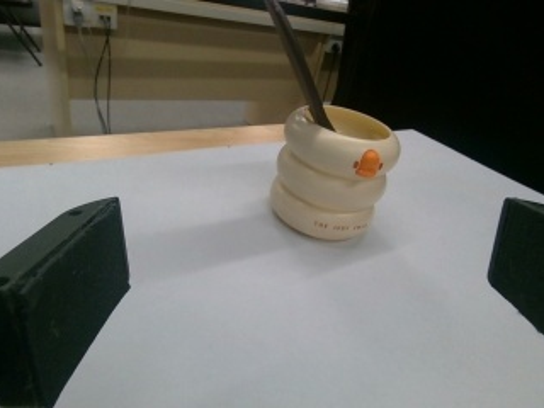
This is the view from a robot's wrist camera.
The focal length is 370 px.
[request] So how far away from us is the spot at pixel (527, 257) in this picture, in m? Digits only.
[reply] 0.083
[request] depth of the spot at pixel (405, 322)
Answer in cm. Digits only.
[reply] 27.2
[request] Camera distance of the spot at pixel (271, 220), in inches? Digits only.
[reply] 13.7
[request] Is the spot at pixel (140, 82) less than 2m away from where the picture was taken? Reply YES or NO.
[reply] YES
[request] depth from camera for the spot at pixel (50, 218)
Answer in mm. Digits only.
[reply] 289
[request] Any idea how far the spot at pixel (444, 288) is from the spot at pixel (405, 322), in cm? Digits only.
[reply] 6.7
